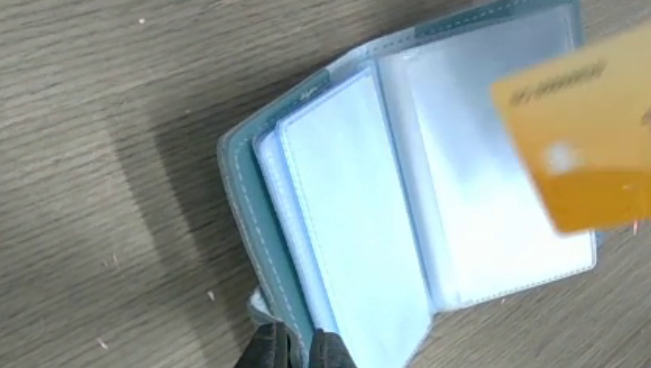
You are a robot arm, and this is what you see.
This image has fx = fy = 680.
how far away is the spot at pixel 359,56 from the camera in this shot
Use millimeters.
217 mm
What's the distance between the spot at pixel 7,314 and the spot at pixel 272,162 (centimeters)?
7.6 cm
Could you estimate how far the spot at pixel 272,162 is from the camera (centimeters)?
17.2 cm
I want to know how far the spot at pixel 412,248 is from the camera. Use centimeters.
23.1 cm
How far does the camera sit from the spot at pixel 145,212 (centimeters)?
18.2 cm
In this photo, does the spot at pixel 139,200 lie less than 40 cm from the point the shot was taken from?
yes
